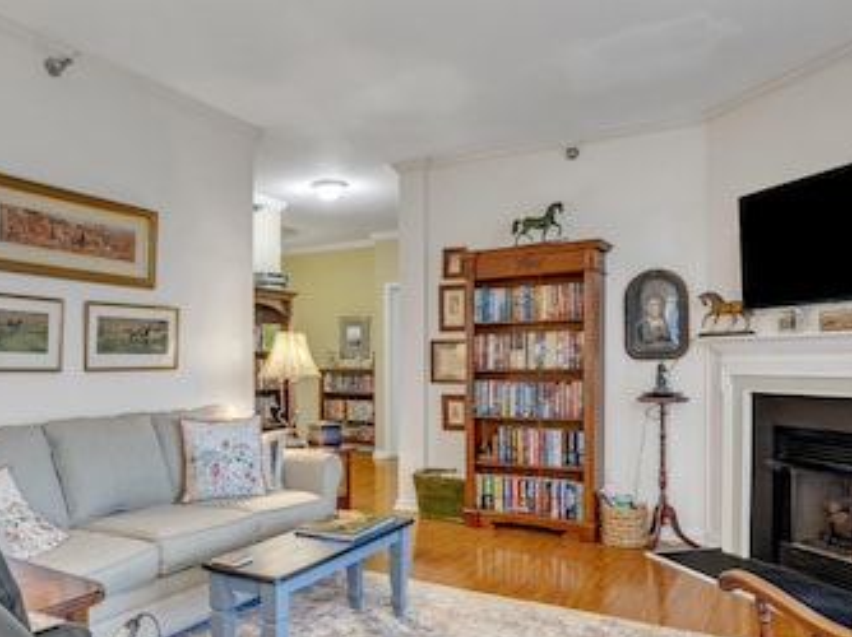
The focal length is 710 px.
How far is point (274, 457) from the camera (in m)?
3.910
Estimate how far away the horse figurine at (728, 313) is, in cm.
417.6
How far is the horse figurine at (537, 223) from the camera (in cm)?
487.9
